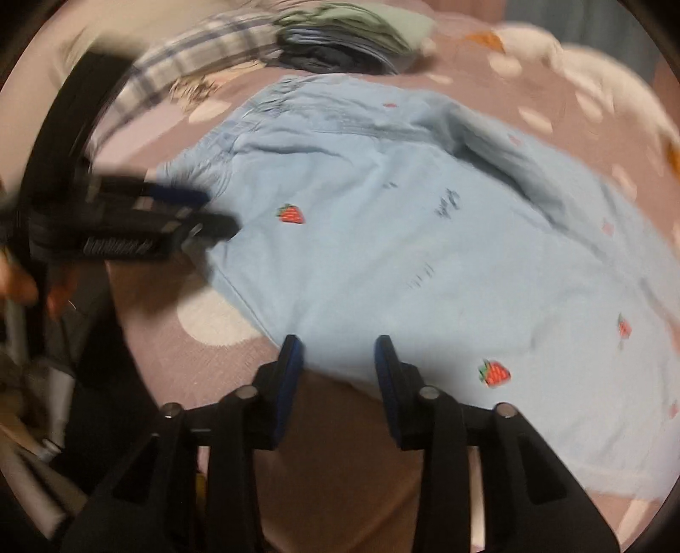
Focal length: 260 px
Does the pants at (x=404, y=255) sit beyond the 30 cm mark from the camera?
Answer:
No.
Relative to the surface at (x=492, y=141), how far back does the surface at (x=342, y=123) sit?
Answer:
5.4 cm.
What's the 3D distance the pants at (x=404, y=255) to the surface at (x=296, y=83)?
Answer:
26.4 cm.
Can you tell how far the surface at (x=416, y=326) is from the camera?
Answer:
12.2 cm.
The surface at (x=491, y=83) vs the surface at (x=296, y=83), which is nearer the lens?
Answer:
The surface at (x=296, y=83).
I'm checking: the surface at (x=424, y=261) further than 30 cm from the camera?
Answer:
No.
